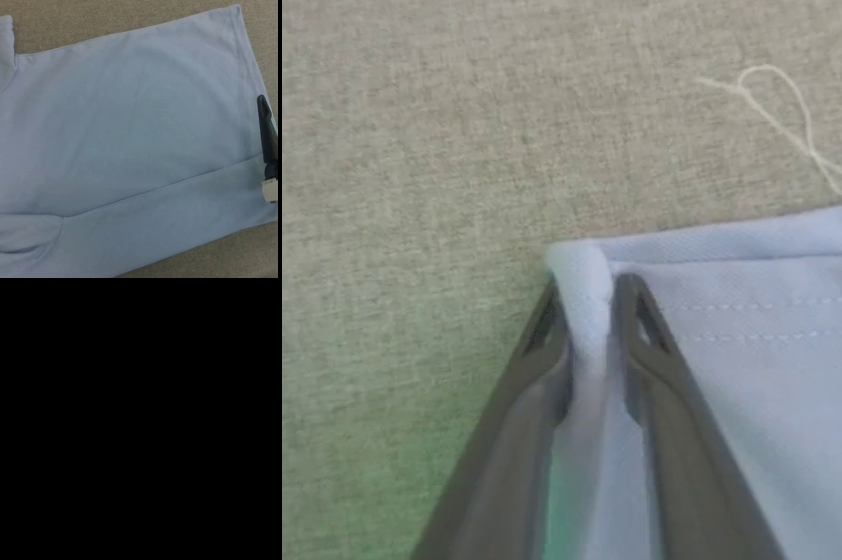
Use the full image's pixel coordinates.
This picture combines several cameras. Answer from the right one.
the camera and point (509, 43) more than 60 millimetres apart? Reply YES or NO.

YES

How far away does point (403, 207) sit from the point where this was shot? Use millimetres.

Approximately 116 millimetres.

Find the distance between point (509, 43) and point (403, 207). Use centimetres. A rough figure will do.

Roughly 5 centimetres in a straight line.

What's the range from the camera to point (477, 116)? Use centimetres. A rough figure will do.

I'd say 12 centimetres.

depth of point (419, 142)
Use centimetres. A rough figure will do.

Approximately 12 centimetres.

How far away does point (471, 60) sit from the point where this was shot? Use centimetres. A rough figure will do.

12 centimetres, roughly.

